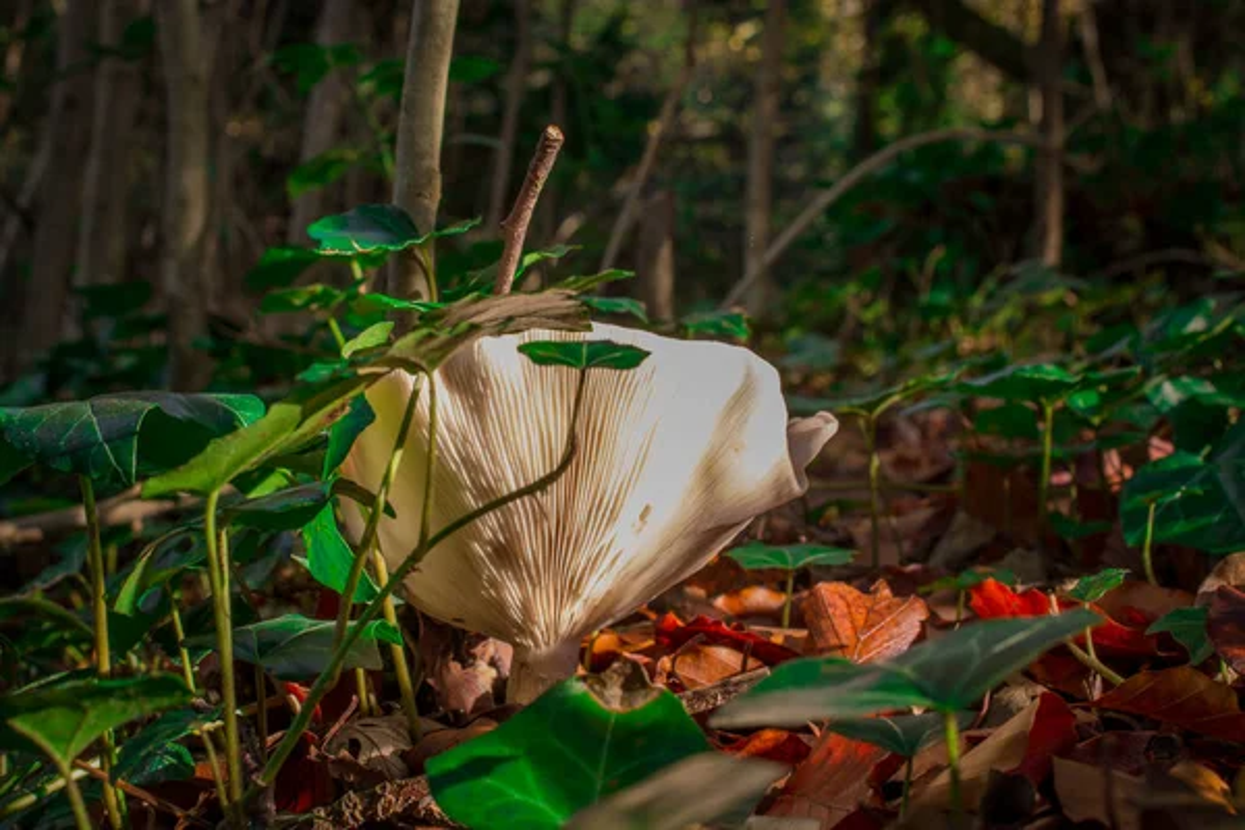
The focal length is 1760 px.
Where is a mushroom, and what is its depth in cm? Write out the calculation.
Pixel: (602, 503)
Endpoints: (382, 544), (831, 416)
Size in pixels = √((831 − 382)² + (544 − 416)²) = 467 px
Physical size ≈ 13.9 cm
Distance from the camera = focal length × physical size / size in pixels = 1760 × 13.9 / 467 = 52.4 cm
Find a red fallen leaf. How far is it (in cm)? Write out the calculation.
Pixel: (1040, 606)
Endpoints: (970, 590), (1156, 644)
Size in pixels = √((1156 − 970)² + (644 − 590)²) = 194 px
Physical size ≈ 6.5 cm
Distance from the camera = focal length × physical size / size in pixels = 1760 × 6.5 / 194 = 59.0 cm
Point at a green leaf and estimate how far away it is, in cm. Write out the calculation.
Pixel: (905, 675)
Endpoints: (710, 721), (1100, 621)
Size in pixels = √((1100 − 710)² + (721 − 621)²) = 403 px
Physical size ≈ 9.7 cm
Distance from the camera = focal length × physical size / size in pixels = 1760 × 9.7 / 403 = 42.4 cm
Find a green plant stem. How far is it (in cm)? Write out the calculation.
Pixel: (393, 586)
Endpoints: (252, 793), (584, 370)
Size in pixels = √((584 − 252)² + (793 − 370)²) = 538 px
Physical size ≈ 14.5 cm
Distance from the camera = focal length × physical size / size in pixels = 1760 × 14.5 / 538 = 47.4 cm
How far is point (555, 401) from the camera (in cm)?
51.3
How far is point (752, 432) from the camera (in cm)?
52.3
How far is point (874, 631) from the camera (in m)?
0.606
